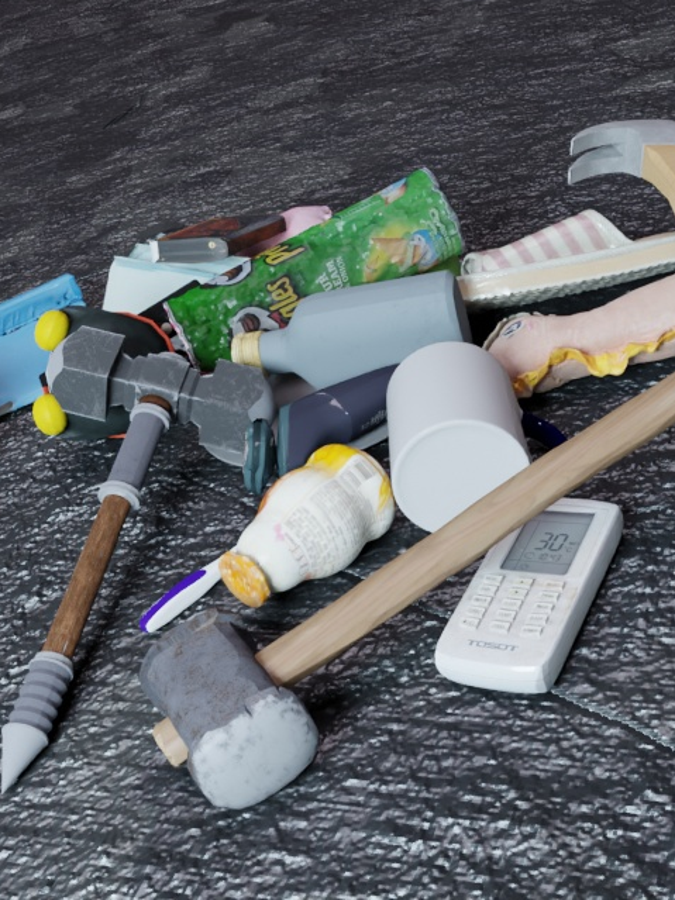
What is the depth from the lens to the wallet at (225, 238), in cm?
106.4
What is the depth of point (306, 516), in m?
0.707
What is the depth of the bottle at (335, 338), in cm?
88.9
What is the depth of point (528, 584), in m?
0.657
